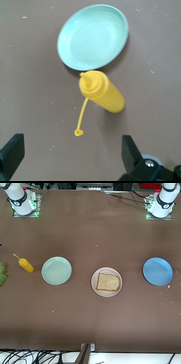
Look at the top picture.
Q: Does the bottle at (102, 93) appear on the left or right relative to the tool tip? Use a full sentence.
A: With respect to the fingers, the bottle at (102, 93) is located on the right.
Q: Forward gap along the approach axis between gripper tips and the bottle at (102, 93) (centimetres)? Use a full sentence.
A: To be level with the bottle at (102, 93), the gripper must still advance 9.7 centimetres.
